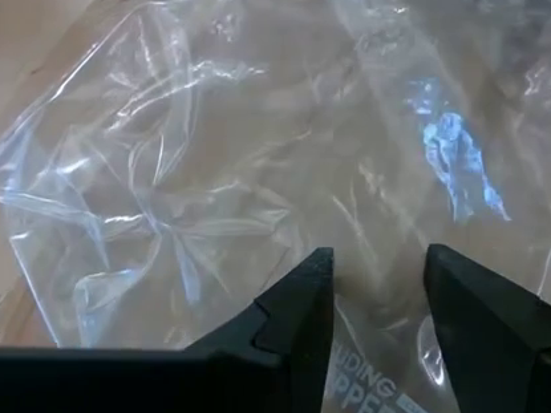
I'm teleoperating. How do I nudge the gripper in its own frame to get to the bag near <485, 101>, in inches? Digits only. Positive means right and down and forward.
[1.3, -1.5, 1.1]

